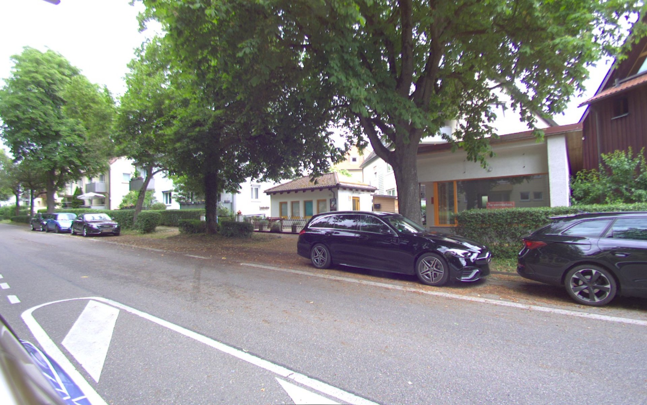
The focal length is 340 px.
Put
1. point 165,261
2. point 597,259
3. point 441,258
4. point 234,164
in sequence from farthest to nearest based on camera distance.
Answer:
point 234,164
point 165,261
point 441,258
point 597,259

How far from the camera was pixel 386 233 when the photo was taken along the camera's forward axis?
8.68 metres

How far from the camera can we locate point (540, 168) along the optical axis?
489 inches

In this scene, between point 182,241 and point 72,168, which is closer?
point 182,241

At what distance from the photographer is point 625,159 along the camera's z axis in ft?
37.7

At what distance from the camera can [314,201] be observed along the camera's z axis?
2213cm

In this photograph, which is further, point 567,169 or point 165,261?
point 567,169

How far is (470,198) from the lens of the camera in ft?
60.4

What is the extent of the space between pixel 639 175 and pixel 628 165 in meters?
1.30

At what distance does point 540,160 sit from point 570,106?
604cm

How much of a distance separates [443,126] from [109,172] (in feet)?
149

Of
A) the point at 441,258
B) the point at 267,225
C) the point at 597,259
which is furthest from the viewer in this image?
the point at 267,225

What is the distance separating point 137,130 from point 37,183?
35.0m

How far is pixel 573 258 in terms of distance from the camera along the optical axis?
17.5 feet

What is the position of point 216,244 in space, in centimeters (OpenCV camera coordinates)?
(-445, 185, 1473)

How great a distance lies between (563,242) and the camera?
17.7ft

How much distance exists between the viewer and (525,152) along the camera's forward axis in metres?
12.7

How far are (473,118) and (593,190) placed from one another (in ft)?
22.6

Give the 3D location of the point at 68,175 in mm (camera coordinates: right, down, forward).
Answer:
(-25797, -2589, 34661)

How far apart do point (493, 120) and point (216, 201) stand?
12.8 m

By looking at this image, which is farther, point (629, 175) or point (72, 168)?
point (72, 168)

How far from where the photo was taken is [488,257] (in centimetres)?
647

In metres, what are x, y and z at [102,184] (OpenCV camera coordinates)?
(-27.68, -2.11, 43.09)
